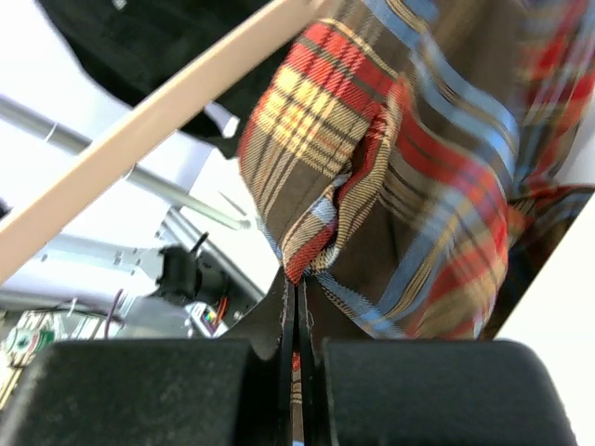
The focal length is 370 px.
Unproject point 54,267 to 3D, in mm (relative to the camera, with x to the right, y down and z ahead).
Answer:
(-315, 51, 460)

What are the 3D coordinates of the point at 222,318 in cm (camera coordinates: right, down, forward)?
(-13.9, 16.2, 64.4)

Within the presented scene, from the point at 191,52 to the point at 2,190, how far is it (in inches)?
18.02

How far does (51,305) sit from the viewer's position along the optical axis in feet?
2.594

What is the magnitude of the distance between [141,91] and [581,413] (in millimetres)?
618

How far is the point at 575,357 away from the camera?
20.9cm

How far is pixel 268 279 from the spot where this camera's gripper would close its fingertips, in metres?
0.468

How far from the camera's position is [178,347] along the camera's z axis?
34 millimetres

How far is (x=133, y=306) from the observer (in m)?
0.860

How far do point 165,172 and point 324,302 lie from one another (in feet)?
2.675

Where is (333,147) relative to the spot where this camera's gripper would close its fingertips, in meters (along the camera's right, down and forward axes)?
(0.012, -0.045, -0.031)

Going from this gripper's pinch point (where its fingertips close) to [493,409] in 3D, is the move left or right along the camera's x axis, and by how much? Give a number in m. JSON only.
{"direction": "right", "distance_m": 0.018}

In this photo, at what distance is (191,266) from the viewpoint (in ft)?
1.936

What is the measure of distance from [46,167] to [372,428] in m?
0.825

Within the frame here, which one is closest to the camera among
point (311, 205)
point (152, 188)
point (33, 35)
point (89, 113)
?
point (311, 205)

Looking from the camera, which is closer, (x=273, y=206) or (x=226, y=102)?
(x=273, y=206)

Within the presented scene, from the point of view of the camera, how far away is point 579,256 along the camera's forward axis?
22.2 cm

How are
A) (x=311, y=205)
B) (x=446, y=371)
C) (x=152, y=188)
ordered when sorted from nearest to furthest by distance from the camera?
(x=446, y=371) → (x=311, y=205) → (x=152, y=188)

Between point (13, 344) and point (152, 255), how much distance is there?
696mm

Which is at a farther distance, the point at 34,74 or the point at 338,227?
the point at 34,74

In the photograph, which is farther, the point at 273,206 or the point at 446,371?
the point at 273,206

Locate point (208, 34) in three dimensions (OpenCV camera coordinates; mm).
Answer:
(-120, -249, 468)

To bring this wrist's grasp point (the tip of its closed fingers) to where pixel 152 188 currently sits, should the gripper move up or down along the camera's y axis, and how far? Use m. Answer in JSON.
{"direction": "up", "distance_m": 0.073}

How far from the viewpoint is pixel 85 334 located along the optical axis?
3.190 ft

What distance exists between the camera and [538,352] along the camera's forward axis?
0.724 ft

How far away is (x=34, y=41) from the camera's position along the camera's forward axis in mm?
598

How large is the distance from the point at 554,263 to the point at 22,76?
78.4 centimetres
